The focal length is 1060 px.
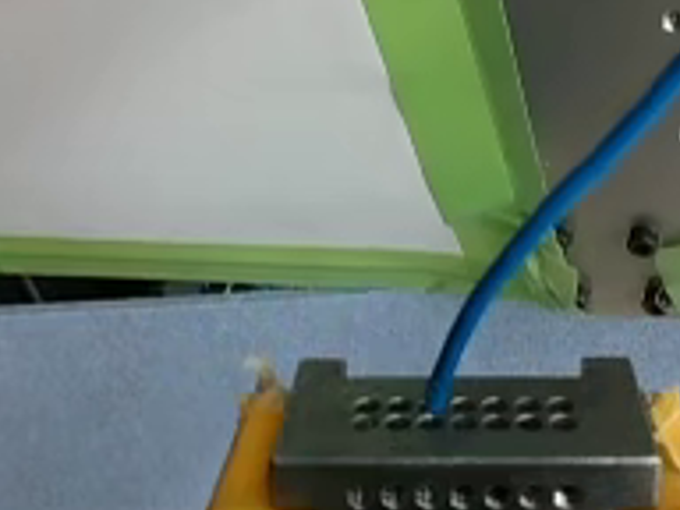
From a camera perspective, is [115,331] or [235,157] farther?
[115,331]

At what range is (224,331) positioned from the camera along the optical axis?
482 mm

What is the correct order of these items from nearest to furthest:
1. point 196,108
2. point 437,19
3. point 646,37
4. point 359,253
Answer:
point 646,37 → point 437,19 → point 196,108 → point 359,253

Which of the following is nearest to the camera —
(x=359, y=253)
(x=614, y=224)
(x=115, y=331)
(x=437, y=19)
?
(x=437, y=19)

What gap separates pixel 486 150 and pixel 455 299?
9.6cm

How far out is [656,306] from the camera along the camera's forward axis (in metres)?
0.376

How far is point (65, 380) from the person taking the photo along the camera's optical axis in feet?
1.710

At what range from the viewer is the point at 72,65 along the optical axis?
1.341 feet

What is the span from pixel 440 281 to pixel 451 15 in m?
0.135

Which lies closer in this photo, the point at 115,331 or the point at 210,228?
the point at 210,228

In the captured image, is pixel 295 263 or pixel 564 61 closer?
pixel 564 61

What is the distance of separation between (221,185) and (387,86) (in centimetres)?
10.3

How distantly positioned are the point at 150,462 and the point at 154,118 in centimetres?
20.2

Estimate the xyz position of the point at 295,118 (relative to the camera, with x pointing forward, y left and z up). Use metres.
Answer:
(0.380, 0.015, 0.048)

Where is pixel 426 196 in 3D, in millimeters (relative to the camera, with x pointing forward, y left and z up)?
(387, -32, 21)

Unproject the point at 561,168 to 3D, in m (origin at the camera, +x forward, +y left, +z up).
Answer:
(0.350, -0.074, 0.029)

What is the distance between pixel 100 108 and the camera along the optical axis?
16.55 inches

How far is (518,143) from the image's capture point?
0.349 metres

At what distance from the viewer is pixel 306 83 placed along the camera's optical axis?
365 mm

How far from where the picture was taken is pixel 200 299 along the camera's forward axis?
18.88 inches

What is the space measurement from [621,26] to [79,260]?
0.295m

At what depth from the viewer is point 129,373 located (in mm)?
510

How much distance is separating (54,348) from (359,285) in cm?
15.7
